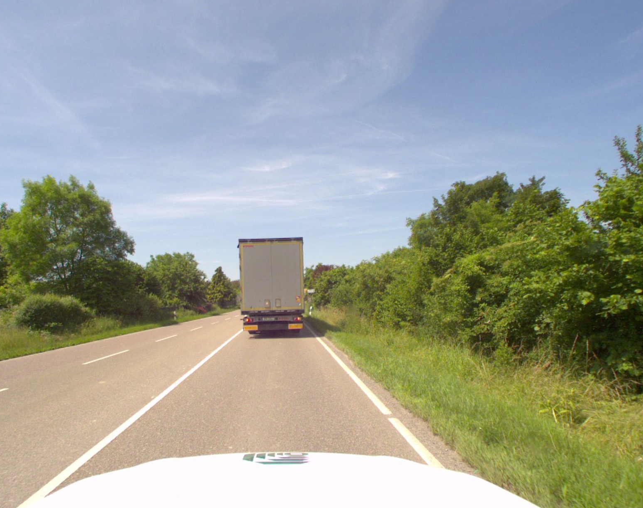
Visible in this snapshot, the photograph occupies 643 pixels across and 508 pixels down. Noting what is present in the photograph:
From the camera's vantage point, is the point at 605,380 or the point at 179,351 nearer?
the point at 605,380

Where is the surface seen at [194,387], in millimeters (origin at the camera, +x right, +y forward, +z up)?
(-2297, 6761, -2341)

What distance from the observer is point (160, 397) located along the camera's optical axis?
19.5ft

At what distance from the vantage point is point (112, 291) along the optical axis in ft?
85.8

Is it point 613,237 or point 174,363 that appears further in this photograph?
point 174,363

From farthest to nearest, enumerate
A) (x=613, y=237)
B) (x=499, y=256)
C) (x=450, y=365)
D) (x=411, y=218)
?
1. (x=411, y=218)
2. (x=499, y=256)
3. (x=450, y=365)
4. (x=613, y=237)

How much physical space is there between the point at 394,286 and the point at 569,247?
1188 centimetres

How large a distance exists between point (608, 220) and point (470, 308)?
13.2 ft

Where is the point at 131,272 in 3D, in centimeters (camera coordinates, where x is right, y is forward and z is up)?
(-1394, 2778, -128)

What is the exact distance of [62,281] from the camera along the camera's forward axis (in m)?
25.3

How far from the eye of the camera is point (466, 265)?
1087cm

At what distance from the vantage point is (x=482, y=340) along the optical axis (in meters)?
11.2

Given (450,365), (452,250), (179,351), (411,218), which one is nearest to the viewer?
(450,365)

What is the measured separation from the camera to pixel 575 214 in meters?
7.52

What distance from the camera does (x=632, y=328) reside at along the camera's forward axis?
7825 millimetres

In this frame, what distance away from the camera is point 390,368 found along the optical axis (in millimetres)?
7782

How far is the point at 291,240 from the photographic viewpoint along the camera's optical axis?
15.8 meters

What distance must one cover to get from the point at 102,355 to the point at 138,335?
26.7ft

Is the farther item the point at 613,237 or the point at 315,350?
the point at 315,350

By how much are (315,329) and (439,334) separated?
751cm

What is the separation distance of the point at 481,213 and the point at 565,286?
3431 cm

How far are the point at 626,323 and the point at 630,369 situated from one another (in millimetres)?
1095

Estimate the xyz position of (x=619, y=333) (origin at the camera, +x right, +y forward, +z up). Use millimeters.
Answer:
(5194, 7782, -1437)
